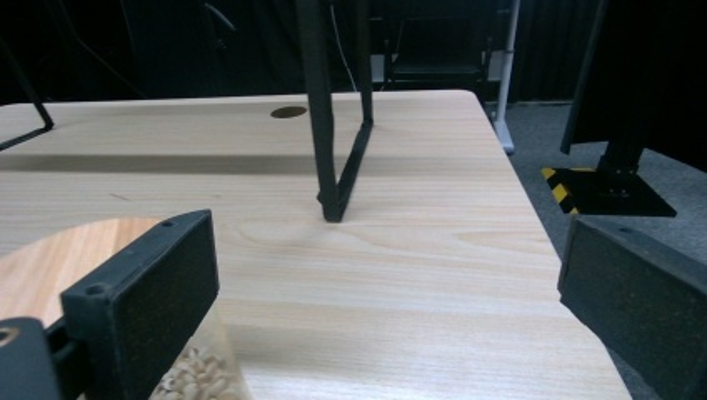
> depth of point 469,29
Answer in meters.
1.673 meters.
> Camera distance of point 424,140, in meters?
0.376 meters.
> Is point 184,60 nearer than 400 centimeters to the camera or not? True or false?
True.
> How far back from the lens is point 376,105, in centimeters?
48.6 centimeters.
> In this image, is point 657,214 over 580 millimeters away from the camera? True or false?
True.
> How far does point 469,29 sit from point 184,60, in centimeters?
131.8 centimeters.
